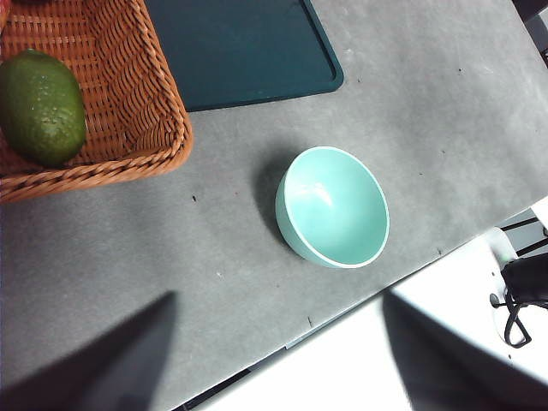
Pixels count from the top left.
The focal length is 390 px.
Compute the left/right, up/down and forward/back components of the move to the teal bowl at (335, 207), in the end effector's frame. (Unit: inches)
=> Go 2.3 inches right, 3.1 inches down and 11.4 inches forward.
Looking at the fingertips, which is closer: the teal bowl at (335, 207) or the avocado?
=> The avocado sits closer.
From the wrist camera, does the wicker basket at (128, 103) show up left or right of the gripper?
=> Left, I think.
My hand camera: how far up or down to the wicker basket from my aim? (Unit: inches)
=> Shift 1.5 inches up to line up.
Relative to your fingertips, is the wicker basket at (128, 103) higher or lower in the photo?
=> In the photo, the wicker basket at (128, 103) appears higher than the fingertips.
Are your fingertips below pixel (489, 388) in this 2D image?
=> No.
